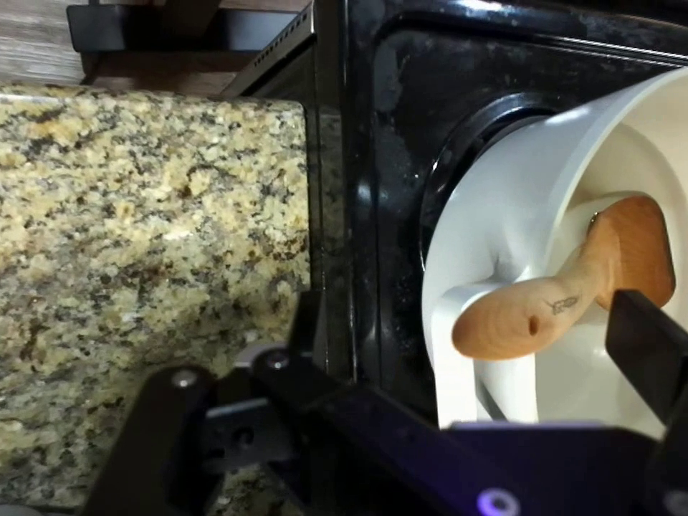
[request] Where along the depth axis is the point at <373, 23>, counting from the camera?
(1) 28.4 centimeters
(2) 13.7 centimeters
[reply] (1) 28.4 centimeters
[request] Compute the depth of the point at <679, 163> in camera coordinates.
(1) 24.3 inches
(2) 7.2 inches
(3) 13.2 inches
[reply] (3) 13.2 inches
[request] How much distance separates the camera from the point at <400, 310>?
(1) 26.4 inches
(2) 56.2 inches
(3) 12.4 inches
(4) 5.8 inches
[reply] (3) 12.4 inches
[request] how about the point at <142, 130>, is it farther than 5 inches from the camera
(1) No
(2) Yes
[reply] (2) Yes
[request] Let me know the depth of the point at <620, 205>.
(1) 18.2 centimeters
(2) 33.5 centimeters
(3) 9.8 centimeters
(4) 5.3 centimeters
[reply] (2) 33.5 centimeters
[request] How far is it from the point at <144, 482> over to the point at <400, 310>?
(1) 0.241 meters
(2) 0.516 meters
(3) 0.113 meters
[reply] (1) 0.241 meters
